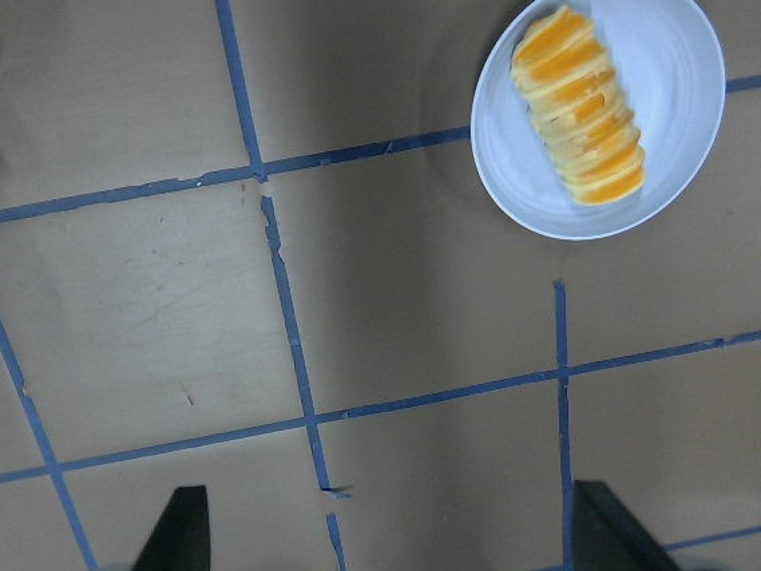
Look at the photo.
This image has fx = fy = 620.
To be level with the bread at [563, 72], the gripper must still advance 302 mm.
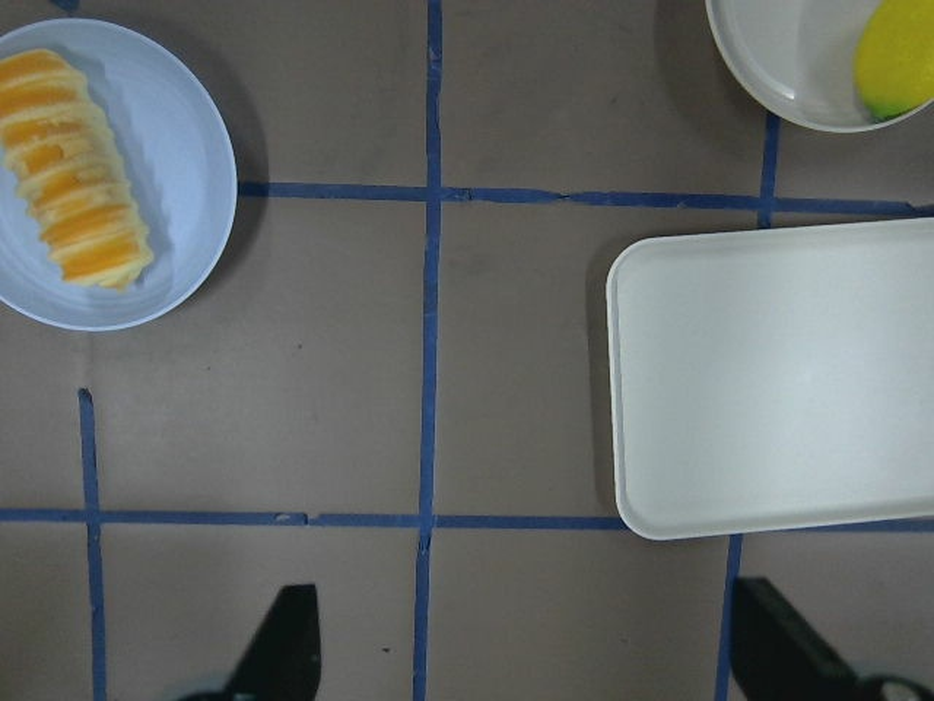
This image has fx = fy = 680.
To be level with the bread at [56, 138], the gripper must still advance 278 mm.
